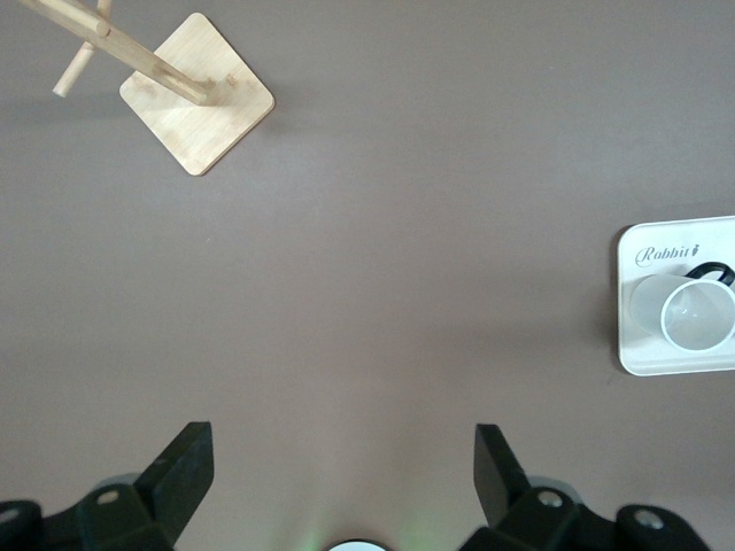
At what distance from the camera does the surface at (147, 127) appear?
The surface at (147, 127) sits about 0.633 metres away.

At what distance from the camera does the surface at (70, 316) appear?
The surface at (70, 316) sits about 0.676 metres away.

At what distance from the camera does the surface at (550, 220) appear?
The surface at (550, 220) sits about 0.628 metres away.

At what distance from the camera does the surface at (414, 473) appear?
The surface at (414, 473) sits about 0.689 metres away.

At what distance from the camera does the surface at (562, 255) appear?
The surface at (562, 255) sits about 0.634 metres away.

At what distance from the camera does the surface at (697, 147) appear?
The surface at (697, 147) sits about 0.606 metres away.

